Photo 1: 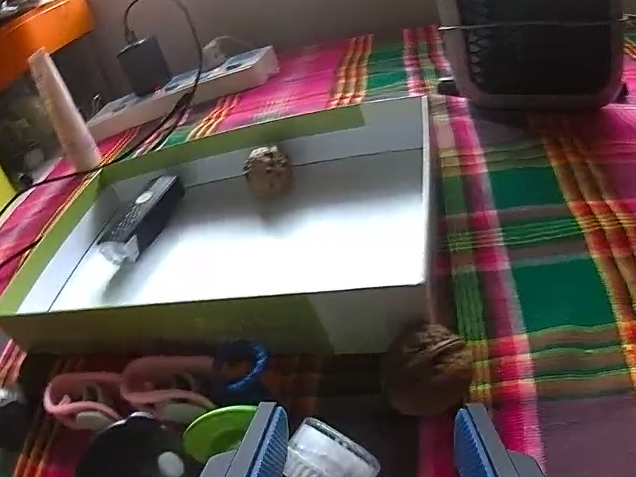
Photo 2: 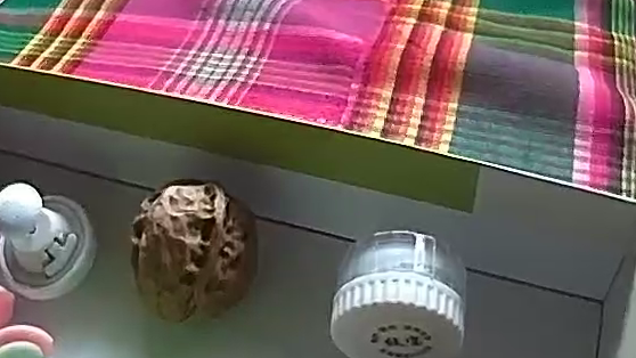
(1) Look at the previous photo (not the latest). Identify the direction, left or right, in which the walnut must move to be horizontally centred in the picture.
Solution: left
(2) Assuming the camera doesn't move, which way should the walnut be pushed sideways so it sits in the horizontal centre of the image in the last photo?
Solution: right
